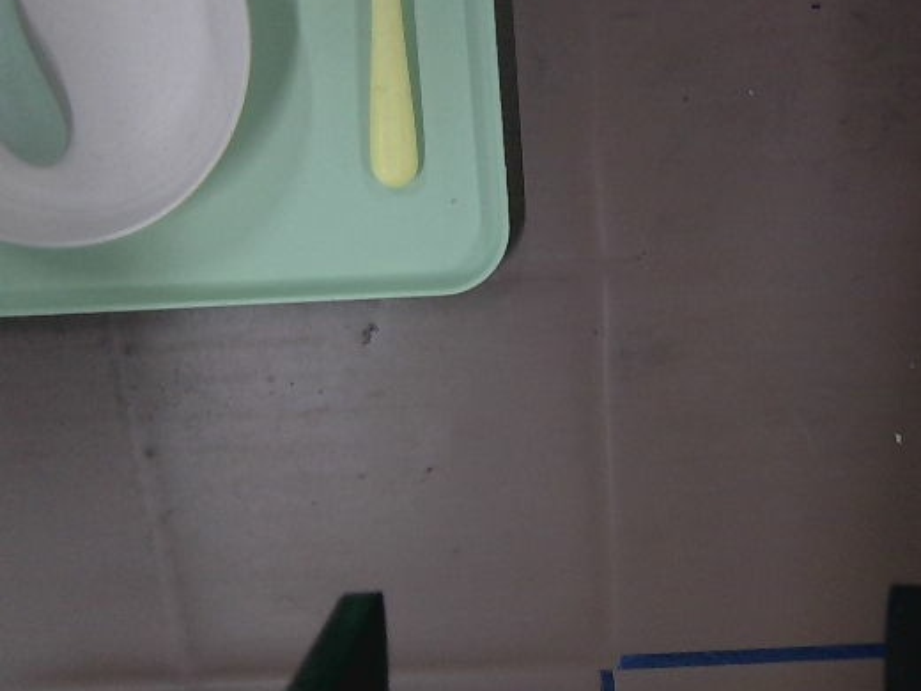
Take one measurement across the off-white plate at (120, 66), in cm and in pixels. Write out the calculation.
Real size ≈ 9.4 cm
Edge pixels: (48, 66), (248, 66)
Size in pixels = 248 − 48 = 200 px
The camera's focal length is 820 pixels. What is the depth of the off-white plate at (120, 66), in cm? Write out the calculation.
Distance = focal length × real size ÷ size in pixels = 820 × 9.4 ÷ 200 = 38.5 cm
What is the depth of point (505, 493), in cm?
44.5
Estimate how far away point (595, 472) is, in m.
0.442
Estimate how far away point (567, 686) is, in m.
0.480
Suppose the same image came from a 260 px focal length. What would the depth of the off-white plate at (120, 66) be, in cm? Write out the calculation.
Distance = focal length × real size ÷ size in pixels = 260 × 9.4 ÷ 200 = 12.2 cm
